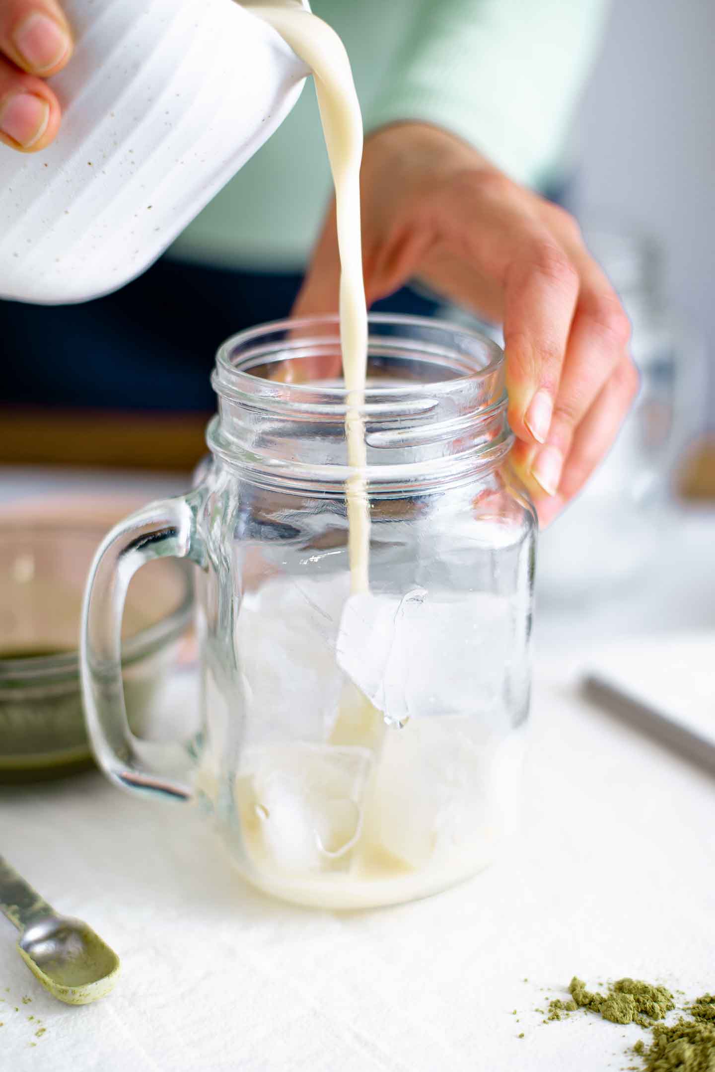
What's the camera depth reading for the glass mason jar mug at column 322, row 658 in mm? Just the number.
372
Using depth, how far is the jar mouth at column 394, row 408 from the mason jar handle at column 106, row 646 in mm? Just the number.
92
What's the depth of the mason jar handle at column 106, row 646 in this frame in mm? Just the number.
377
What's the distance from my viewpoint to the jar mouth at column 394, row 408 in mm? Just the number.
352
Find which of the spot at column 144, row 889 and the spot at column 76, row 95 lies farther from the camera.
spot at column 144, row 889
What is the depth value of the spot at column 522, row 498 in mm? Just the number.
390
